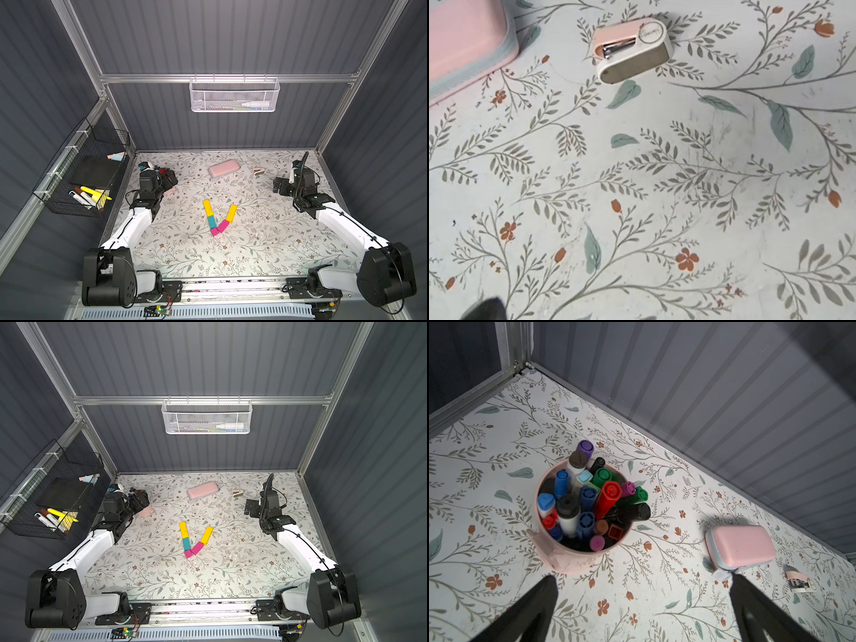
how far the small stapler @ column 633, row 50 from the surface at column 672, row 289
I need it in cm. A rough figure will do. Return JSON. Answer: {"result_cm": 16}
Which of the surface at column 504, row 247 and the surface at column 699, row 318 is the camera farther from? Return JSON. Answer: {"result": "surface at column 504, row 247"}
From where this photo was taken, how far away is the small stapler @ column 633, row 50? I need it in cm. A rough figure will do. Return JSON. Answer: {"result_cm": 29}
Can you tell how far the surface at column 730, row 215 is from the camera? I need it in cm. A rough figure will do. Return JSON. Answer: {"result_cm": 26}
